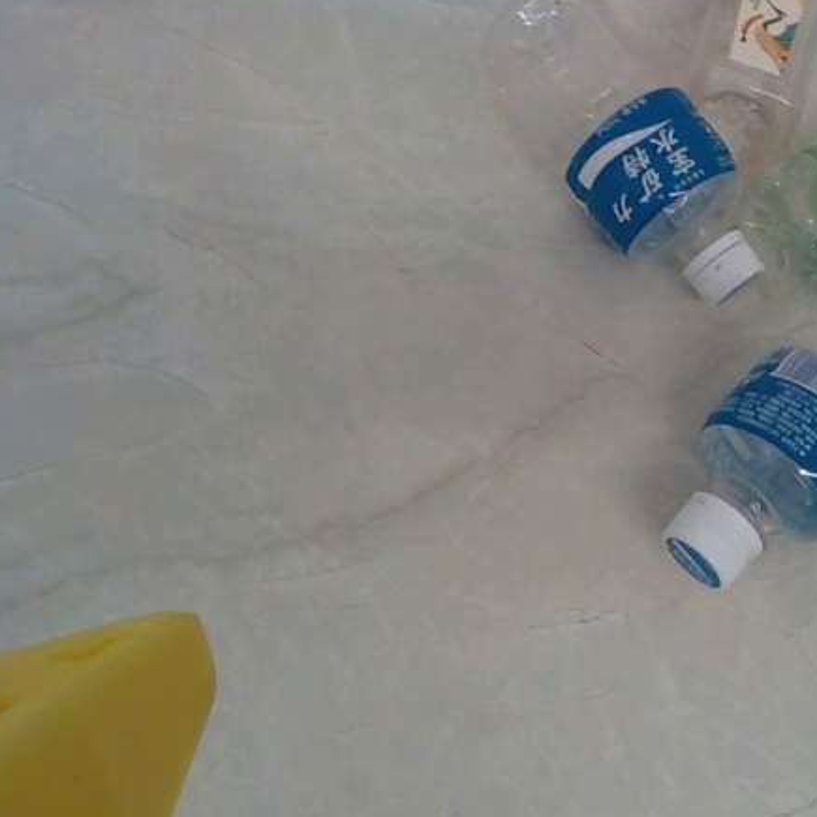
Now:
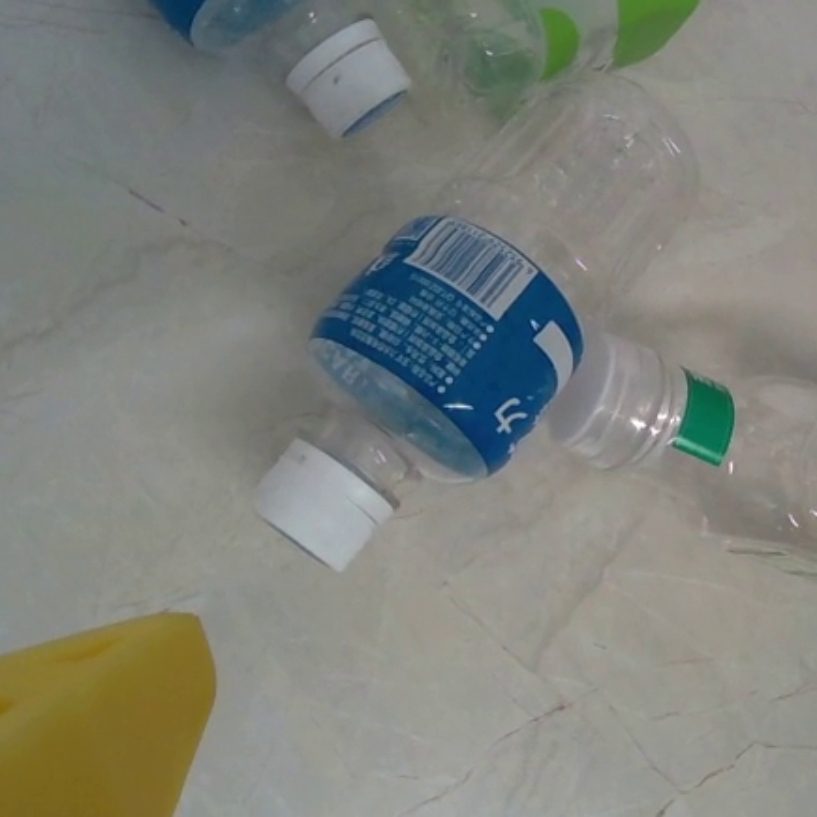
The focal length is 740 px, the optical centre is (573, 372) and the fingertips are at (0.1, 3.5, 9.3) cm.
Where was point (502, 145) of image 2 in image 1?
out of view
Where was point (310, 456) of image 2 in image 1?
[708, 500]
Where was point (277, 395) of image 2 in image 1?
[669, 479]
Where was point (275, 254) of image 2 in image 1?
[668, 384]
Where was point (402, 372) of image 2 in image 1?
[775, 440]
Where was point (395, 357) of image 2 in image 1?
[769, 431]
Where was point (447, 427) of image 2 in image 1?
[805, 483]
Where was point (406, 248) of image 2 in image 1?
[770, 367]
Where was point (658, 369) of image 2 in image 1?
out of view
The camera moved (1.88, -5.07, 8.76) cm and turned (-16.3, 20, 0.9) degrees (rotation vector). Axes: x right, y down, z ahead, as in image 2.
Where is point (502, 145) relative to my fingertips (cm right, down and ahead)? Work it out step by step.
Match in image 1: out of view, so can't triangulate
Depth by eye ≈ 22.0 cm
Right of the camera = (x − centre x) × depth ÷ focal length = (502 − 573) × 22.0 ÷ 740 = -2.1 cm
Down from the camera = (y − centre y) × depth ÷ focal length = (145 − 372) × 22.0 ÷ 740 = -6.7 cm
Offset = (right, down, depth) − fingertips = (-2.1, -6.7, 22.0) − (0.1, 3.5, 9.3) = (-2.2, -10.2, 12.7) cm
Between the fingers? no
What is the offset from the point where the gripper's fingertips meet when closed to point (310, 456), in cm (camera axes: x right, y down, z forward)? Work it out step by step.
Match in image 1: (708, 500)
Lens distortion: small
Corrected for the turn = (708, 500) rotated by (16.3, -20, -0.9) degrees = (446, 286)
Shift in y = 286 − 456 = -170 px
Pixels from centre = 286 − 372 = -86 px
Depth = (focal length × move down − pixels from centre × move ahead) ÷ shift = (740 × (-5.07) − (-86) × 8.76) ÷ (-170) = (-3751.8 − (-753.36)) ÷ (-170) = -2998.44 ÷ (-170) = 17.6 cm
Right of the camera = (x − centre x) × depth ÷ focal length = (310 − 573) × 17.6 ÷ 740 = -6.3 cm
Down from the camera = (y − centre y) × depth ÷ focal length = (456 − 372) × 17.6 ÷ 740 = 2.0 cm
Offset = (right, down, depth) − fingertips = (-6.3, 2.0, 17.6) − (0.1, 3.5, 9.3) = (-6.4, -1.5, 8.3) cm
Between the fingers? no
